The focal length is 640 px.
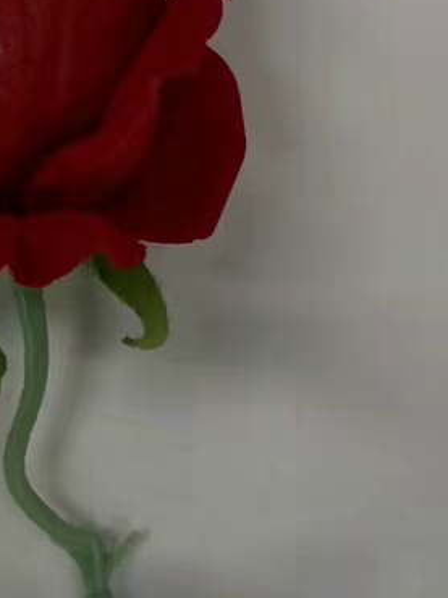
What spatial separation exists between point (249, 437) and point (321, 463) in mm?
17

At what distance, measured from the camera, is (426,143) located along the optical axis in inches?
4.92

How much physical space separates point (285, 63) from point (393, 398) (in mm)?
73

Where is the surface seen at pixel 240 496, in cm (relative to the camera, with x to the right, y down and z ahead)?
(0.4, 4.4, 14.1)

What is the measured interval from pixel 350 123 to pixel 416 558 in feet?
0.319

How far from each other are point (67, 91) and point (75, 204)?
14 mm

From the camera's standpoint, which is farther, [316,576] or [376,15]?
[316,576]

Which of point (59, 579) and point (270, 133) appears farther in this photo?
point (59, 579)

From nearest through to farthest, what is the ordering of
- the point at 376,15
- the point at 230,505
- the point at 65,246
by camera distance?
the point at 65,246 → the point at 376,15 → the point at 230,505

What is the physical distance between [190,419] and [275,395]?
0.76 inches

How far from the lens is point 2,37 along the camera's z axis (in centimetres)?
7.1

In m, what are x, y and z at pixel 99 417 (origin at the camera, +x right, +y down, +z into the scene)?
(-0.027, 0.026, 0.140)

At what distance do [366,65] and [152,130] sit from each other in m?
0.060

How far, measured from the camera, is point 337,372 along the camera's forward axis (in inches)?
5.30

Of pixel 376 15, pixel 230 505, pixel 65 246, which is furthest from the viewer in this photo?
pixel 230 505

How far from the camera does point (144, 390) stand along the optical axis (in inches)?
5.43

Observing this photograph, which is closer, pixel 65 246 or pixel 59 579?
pixel 65 246

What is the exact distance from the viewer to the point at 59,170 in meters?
0.080

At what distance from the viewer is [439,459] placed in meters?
0.137

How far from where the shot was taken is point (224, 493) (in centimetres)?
14.1

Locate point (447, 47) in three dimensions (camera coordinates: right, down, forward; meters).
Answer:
(0.044, -0.049, 0.121)

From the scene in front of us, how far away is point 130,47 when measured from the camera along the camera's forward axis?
0.081 m

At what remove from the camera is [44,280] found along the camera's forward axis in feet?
0.253
